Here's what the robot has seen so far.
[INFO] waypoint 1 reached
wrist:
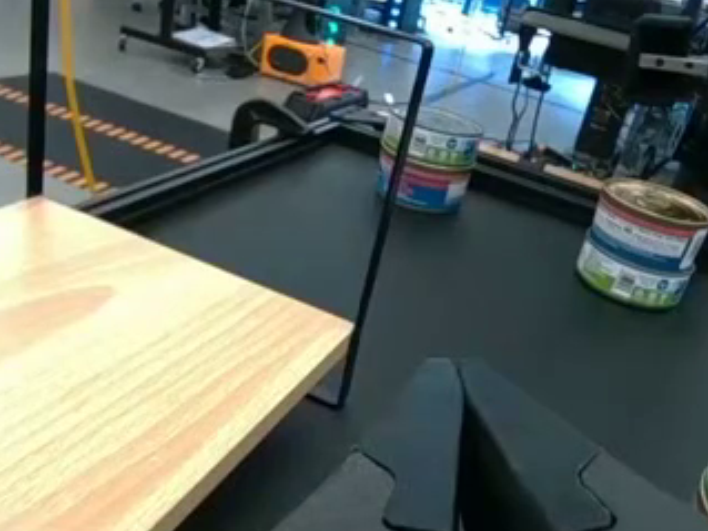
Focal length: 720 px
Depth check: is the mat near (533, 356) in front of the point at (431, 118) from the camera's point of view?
Yes.

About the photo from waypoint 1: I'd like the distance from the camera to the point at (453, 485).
7.0 centimeters.

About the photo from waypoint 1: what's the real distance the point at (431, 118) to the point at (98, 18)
471.4 centimeters.

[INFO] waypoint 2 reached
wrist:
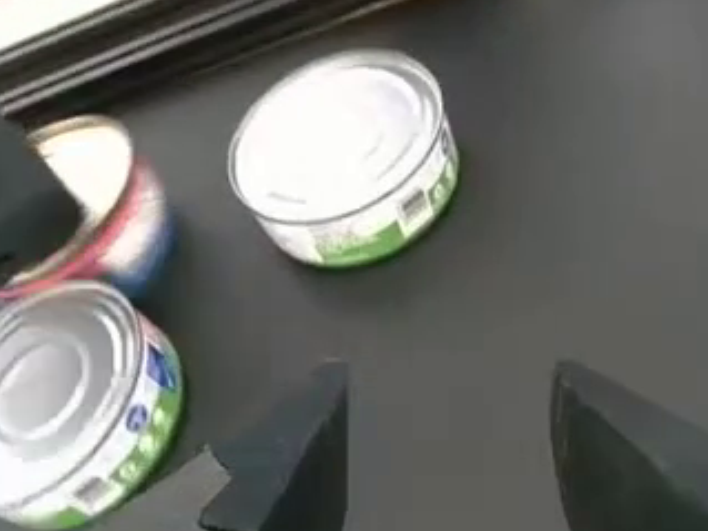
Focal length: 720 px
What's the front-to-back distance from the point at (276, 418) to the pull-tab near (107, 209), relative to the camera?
19.6 centimeters.

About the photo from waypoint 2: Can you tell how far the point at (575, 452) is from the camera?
9.2 centimeters.

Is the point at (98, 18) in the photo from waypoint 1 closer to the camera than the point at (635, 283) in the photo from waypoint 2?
No.

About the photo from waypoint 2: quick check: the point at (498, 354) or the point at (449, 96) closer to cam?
The point at (498, 354).

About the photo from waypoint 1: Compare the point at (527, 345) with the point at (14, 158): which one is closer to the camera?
The point at (527, 345).

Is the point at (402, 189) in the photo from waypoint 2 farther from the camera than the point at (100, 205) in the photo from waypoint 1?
No.

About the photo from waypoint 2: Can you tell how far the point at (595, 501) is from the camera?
8.6 centimeters.

